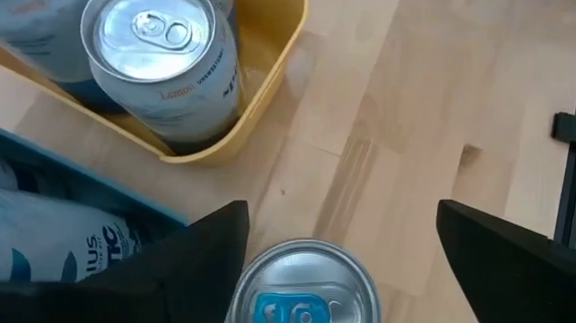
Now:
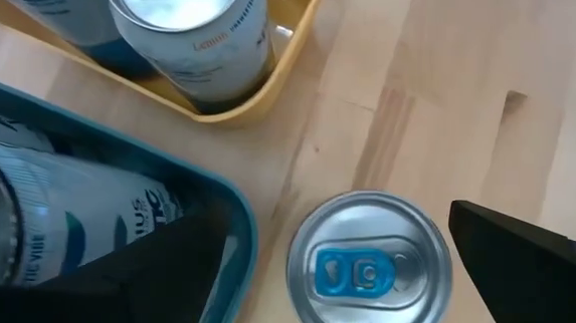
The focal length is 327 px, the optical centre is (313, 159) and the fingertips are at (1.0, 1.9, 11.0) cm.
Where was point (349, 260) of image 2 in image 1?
[287, 305]
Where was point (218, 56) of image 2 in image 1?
[186, 104]
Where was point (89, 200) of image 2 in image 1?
[43, 237]
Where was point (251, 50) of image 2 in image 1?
[218, 100]
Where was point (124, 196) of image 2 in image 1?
[80, 233]
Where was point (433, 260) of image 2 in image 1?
[367, 307]
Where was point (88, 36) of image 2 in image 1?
[66, 74]
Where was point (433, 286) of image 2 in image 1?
out of view
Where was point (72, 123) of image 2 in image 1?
[39, 157]
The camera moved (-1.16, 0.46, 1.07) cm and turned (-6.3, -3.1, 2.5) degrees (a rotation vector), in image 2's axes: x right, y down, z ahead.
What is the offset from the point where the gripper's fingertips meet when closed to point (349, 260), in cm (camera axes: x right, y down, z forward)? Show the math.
Match in image 1: (287, 305)
Lens distortion: small
Corrected for the turn = (287, 305) rotated by (6.3, 3.1, -2.5) degrees = (311, 264)
Parallax in x = 311 - 349 = -38 px
Pixels from centre = 311 - 313 = -2 px
Depth = (focal length · move right - pixels from centre · move ahead) / parallax = (327 · (-1.16) - (-2) · 1.07) / (-38) = (-379.32 - (-2.14)) / (-38) = -377.18 / (-38) = 9.9 cm
Right of the camera = (x - centre x) · depth / focal length = (349 - 313) · 9.9 / 327 = 1.1 cm
Down from the camera = (y - centre y) · depth / focal length = (260 - 159) · 9.9 / 327 = 3.1 cm
Offset = (right, down, depth) - fingertips = (1.1, 3.1, 9.9) - (1.0, 1.9, 11.0) = (0.1, 1.2, -1.1) cm
If I closed now, would that point be between the fingertips? yes
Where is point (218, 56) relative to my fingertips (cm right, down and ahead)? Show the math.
Match in image 1: (186, 104)
Lens distortion: small
Corrected for the turn = (186, 104) rotated by (6.3, 3.1, -2.5) degrees = (200, 73)
Parallax in x = 200 - 218 = -18 px
Pixels from centre = 200 - 313 = -113 px
Depth = (focal length · move right - pixels from centre · move ahead) / parallax = (327 · (-1.16) - (-113) · 1.07) / (-18) = (-379.32 - (-120.91)) / (-18) = -258.41 / (-18) = 14.4 cm
Right of the camera = (x - centre x) · depth / focal length = (218 - 313) · 14.4 / 327 = -4.2 cm
Down from the camera = (y - centre y) · depth / focal length = (56 - 159) · 14.4 / 327 = -4.5 cm
Offset = (right, down, depth) - fingertips = (-4.2, -4.5, 14.4) - (1.0, 1.9, 11.0) = (-5.2, -6.4, 3.4) cm
If I closed now, would that point be between the fingertips? no
